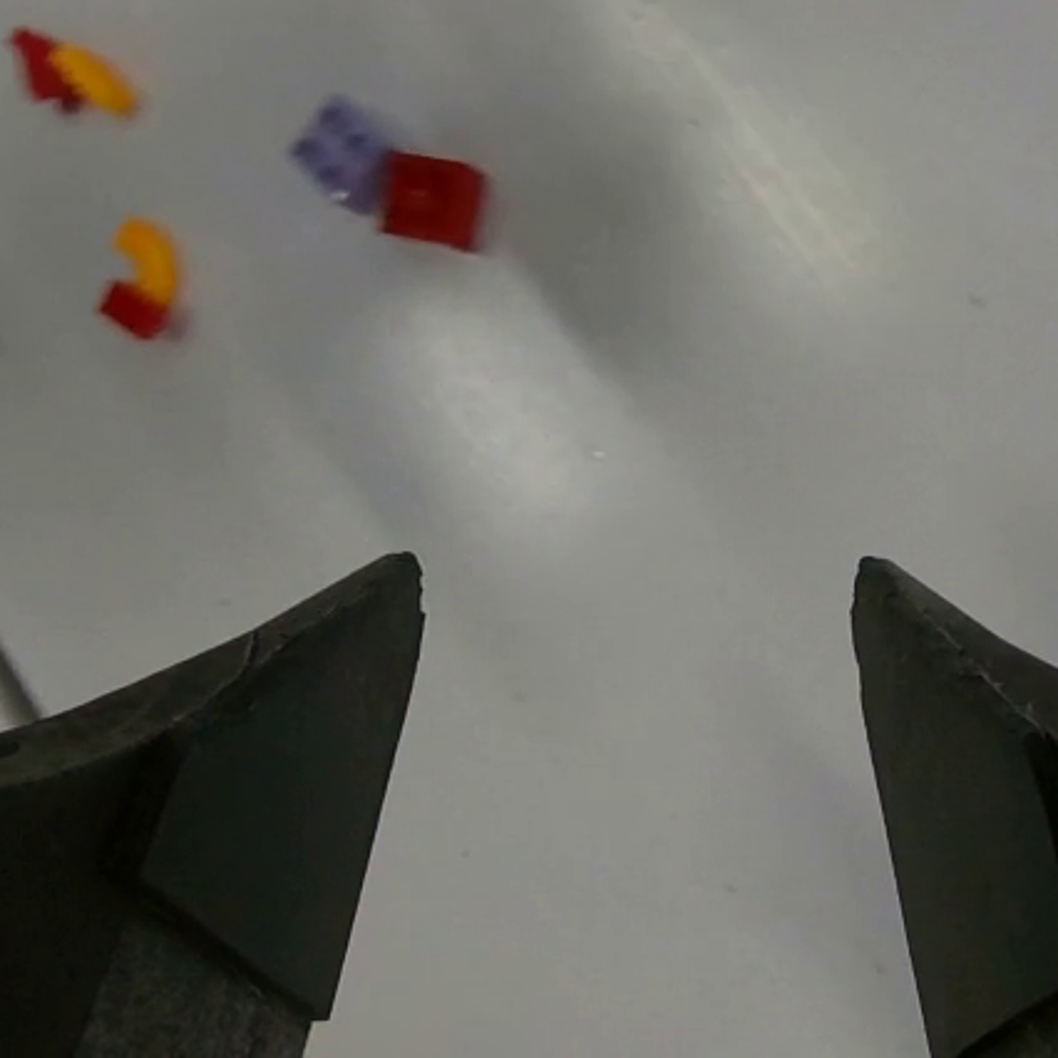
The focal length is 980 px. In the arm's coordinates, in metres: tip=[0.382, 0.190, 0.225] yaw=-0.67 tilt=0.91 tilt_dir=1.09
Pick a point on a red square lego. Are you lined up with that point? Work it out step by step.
Red square lego: at (430, 194)
Where the gripper would land if lowered vertically: (795, 516)
Error right in the picture ≈ -0.134 m
Error up in the picture ≈ 0.119 m
Picture right, in the arm's axes = (cos(yaw), sin(yaw)) = (cos(-0.67), sin(-0.67)) = (0.784, -0.621)
Picture up, in the arm's axes = (-sin(yaw), cos(yaw)) = (0.621, 0.784)
Move = error right × picture right + error up × picture up = -0.134 × (0.784, -0.621) + 0.119 × (0.621, 0.784) = (-0.031, 0.177) m
New position = tip + move = (0.382, 0.190) + (-0.031, 0.177) = (0.351, 0.367) m
Length of the move = √((-0.031)² + 0.177²) = 0.180 m
Lined up (within 0.02 m)? 0.180 ≥ 0.02, so no
